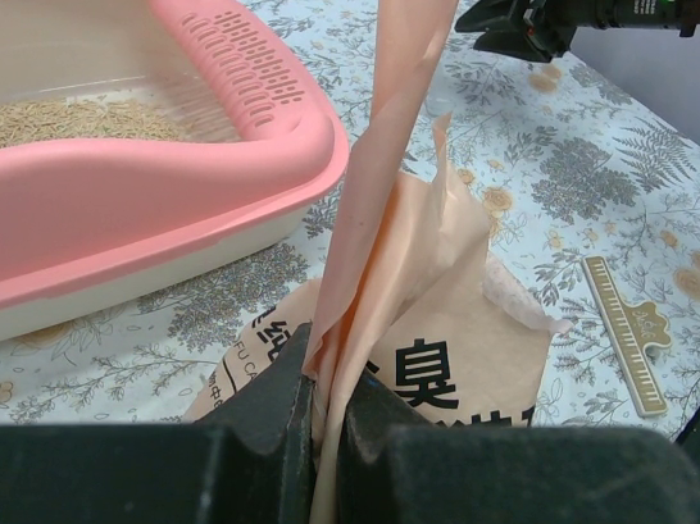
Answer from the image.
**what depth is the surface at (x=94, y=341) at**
approx. 325 mm

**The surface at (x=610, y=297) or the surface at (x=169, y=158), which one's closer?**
the surface at (x=169, y=158)

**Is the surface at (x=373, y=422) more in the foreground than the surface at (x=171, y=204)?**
yes

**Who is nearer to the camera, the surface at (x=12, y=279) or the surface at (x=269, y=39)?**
the surface at (x=12, y=279)

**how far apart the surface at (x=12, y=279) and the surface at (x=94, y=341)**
approx. 89 mm

